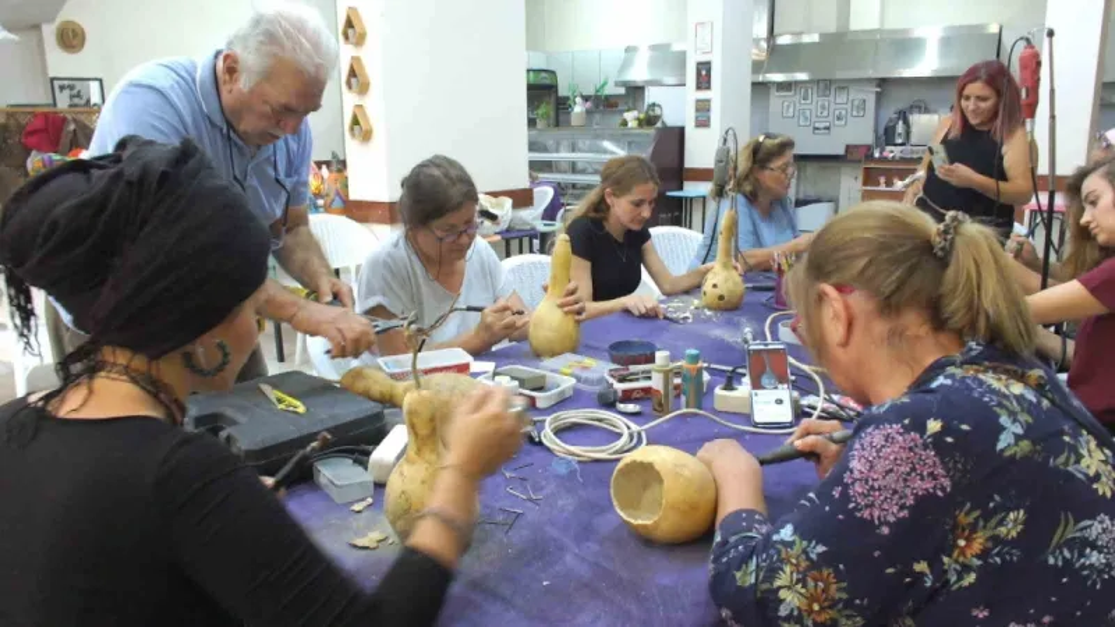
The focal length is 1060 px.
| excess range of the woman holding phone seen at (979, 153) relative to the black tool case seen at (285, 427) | 1.8 meters |
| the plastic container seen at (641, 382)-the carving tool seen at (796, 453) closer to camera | The carving tool |
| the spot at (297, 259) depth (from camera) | 2.5 meters |
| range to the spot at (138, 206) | 1.2 meters |
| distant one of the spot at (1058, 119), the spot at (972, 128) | The spot at (1058, 119) |
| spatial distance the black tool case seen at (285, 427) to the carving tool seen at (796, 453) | 0.8 meters |
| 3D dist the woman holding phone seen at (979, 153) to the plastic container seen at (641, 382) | 1.9 meters |
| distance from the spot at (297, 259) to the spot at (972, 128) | 2.3 meters |
